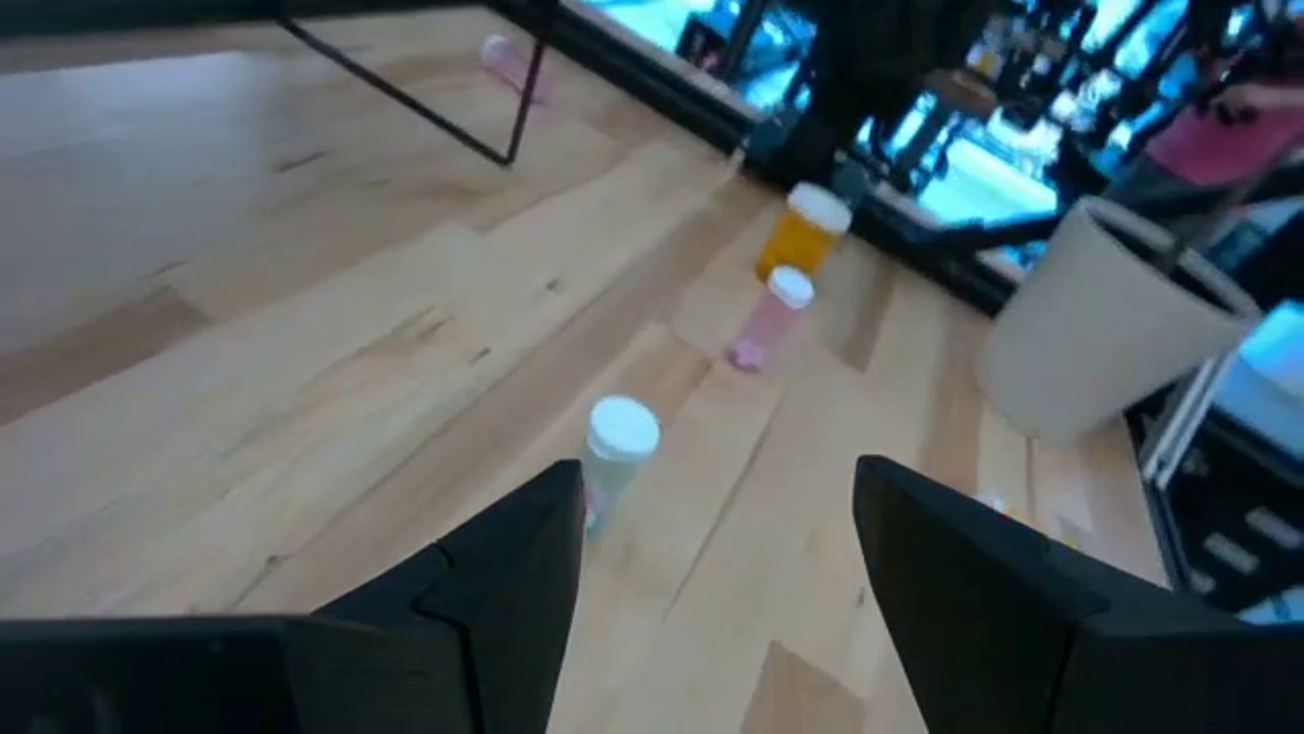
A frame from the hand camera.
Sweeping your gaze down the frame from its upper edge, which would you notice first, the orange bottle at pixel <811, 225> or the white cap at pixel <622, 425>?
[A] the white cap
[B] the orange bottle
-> B
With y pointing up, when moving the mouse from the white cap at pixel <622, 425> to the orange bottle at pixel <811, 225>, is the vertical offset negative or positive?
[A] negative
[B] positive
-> B
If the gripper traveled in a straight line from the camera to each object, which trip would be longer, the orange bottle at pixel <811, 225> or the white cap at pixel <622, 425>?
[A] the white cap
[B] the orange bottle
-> B
